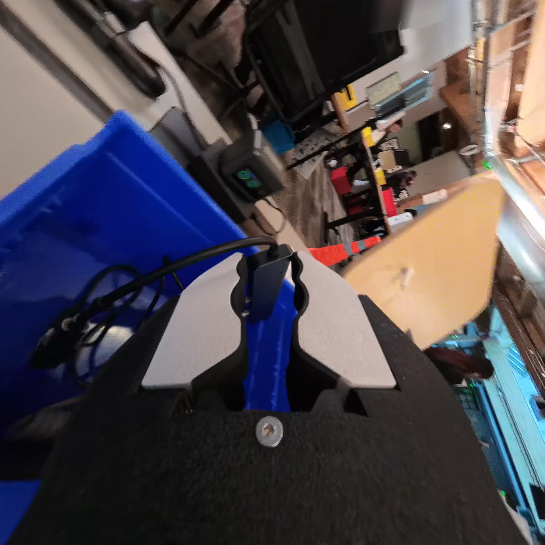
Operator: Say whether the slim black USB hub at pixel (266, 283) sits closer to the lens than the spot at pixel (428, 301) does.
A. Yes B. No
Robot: A.
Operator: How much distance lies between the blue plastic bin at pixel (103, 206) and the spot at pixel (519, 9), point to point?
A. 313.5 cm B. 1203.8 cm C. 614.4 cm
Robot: C.
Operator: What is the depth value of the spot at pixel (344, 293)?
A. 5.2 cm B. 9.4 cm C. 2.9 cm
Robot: B.
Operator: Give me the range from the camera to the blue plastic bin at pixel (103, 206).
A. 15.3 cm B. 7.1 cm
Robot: A.
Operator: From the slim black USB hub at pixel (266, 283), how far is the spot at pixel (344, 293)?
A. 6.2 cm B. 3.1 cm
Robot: A.
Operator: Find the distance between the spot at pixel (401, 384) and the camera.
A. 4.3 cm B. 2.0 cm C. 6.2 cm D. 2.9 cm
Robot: C.
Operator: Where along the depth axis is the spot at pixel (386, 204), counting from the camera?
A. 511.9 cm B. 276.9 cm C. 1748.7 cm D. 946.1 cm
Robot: B.
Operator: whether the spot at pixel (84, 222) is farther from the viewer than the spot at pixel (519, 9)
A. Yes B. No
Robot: B.
